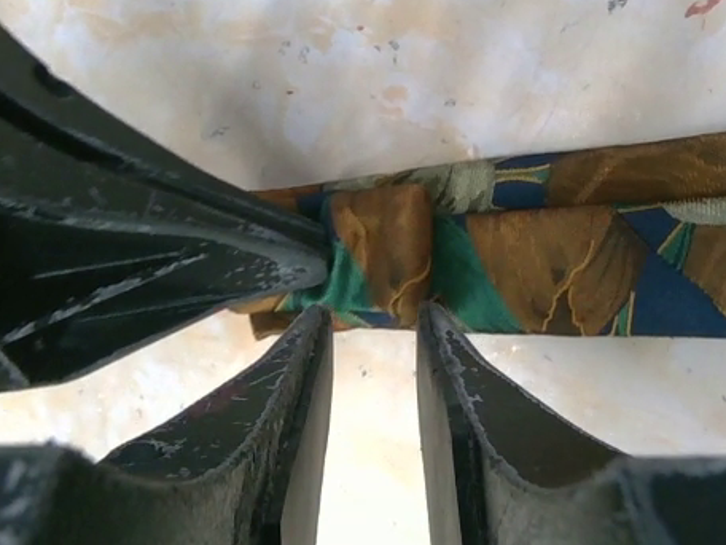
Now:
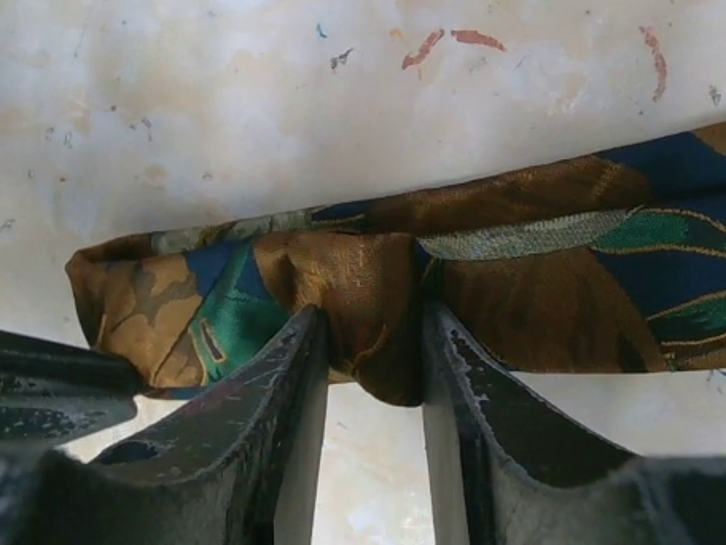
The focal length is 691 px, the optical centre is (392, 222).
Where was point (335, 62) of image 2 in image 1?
[613, 4]
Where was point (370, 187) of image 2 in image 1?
[626, 128]
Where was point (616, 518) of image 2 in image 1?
on the gripper
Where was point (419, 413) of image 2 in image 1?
[634, 353]
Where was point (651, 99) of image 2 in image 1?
out of view
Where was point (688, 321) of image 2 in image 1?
out of view
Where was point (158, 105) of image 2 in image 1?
[410, 29]
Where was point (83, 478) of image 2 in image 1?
on the gripper
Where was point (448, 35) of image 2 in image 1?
out of view
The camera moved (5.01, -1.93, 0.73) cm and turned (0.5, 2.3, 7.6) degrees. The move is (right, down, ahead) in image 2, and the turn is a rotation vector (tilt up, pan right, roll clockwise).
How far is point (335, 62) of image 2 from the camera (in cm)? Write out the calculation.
Match in image 1: (613, 4)
Lens distortion: small
Corrected for the turn = (613, 4) rotated by (-0.5, -2.3, -7.6) degrees = (553, -12)
Disparity in x = 553 − 335 = 218 px
Pixels from centre = 553 − 392 = 161 px
Depth = (focal length × move right − pixels from centre × move ahead) / disparity = (691 × 5.01 − 161 × 0.73) / 218 = (3461.91 − 117.53) / 218 = 3344.38 / 218 = 15.3 cm
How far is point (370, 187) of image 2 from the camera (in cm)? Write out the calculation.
Match in image 1: (626, 128)
Lens distortion: small
Corrected for the turn = (626, 128) rotated by (-0.5, -2.3, -7.6) degrees = (581, 107)
Disparity in x = 581 − 370 = 211 px
Pixels from centre = 581 − 392 = 189 px
Depth = (focal length × move right − pixels from centre × move ahead) / disparity = (691 × 5.01 − 189 × 0.73) / 211 = (3461.91 − 137.97) / 211 = 3323.94 / 211 = 15.8 cm
